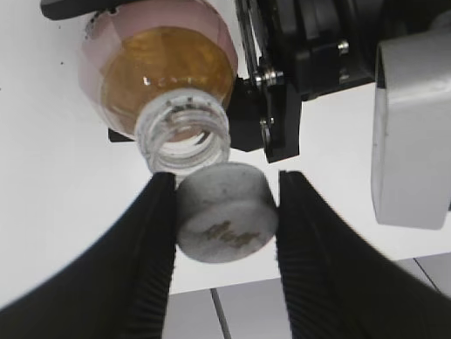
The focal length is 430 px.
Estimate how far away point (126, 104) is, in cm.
13.9
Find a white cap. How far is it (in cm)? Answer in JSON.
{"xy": [224, 213], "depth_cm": 10.5}
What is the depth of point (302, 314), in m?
0.091
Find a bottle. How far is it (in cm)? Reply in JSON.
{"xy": [166, 72], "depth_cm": 13.6}
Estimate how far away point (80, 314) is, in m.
0.061
